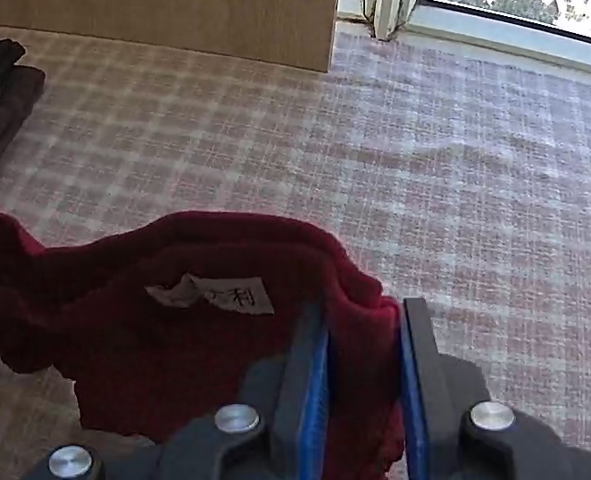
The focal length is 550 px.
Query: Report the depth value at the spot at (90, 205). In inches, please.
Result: 18.7 in
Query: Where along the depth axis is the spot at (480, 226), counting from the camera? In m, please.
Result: 0.462 m
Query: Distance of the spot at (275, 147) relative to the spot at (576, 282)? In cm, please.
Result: 30.1 cm
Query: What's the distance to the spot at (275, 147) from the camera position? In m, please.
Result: 0.515 m
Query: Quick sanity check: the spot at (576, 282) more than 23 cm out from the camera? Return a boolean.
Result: true
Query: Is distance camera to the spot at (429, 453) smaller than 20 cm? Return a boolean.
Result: true
